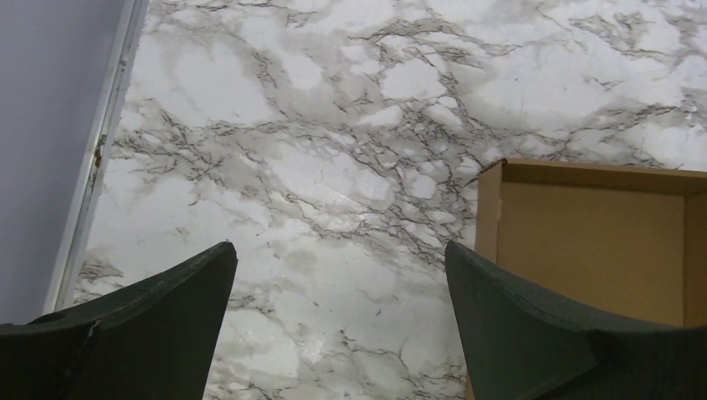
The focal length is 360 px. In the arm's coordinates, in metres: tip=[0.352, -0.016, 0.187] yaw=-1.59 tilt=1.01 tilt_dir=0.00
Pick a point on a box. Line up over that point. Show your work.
Box: pixel (593, 228)
Spot straight below the gripper: (353, 251)
Error right in the picture ≈ 0.210 m
Error up in the picture ≈ 0.020 m
Picture right, in the arm's axes = (cos(yaw), sin(yaw)) = (cos(-1.59), sin(-1.59)) = (-0.019, -1.000)
Picture up, in the arm's axes = (-sin(yaw), cos(yaw)) = (1.000, -0.019)
Move = error right × picture right + error up × picture up = 0.210 × (-0.019, -1.000) + 0.020 × (1.000, -0.019) = (0.016, -0.210) m
Target = tip + move = (0.352, -0.016) + (0.016, -0.210) = (0.368, -0.226) m
Distance to move = √(0.016² + (-0.210)²) = 0.211 m
Lined up to begin with (within 0.02 m)? 0.211 ≥ 0.02, so no
